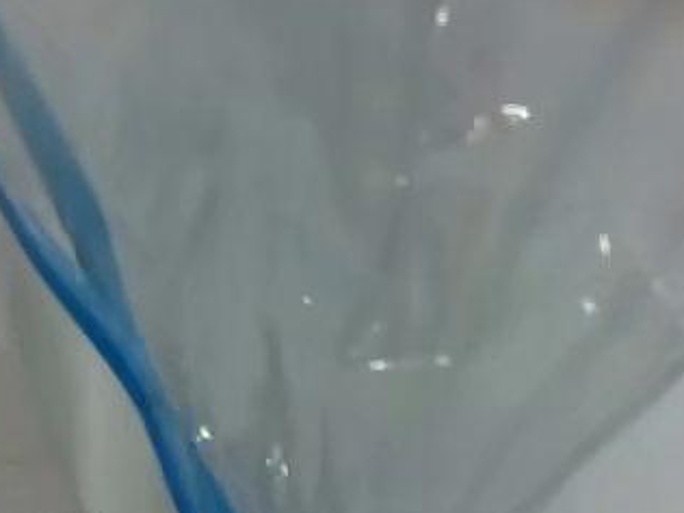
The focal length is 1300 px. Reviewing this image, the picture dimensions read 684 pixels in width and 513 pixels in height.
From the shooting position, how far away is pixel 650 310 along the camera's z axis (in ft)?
0.729

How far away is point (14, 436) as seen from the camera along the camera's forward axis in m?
1.642

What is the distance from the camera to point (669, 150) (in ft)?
0.722

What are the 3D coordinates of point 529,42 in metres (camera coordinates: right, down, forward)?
(0.035, -0.040, 0.252)

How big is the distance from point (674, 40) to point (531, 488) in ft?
0.286

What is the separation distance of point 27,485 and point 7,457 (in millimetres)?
55

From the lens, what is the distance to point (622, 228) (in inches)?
9.07

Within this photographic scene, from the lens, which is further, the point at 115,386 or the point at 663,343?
the point at 115,386

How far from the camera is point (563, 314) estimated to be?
0.799 ft

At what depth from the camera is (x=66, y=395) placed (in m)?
0.597

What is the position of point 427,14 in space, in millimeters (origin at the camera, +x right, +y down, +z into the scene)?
(18, -52, 282)

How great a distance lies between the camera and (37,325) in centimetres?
64.0

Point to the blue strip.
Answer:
(83, 317)

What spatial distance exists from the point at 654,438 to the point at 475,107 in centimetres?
8.2

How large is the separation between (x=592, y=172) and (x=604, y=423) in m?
0.045

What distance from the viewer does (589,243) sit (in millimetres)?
238
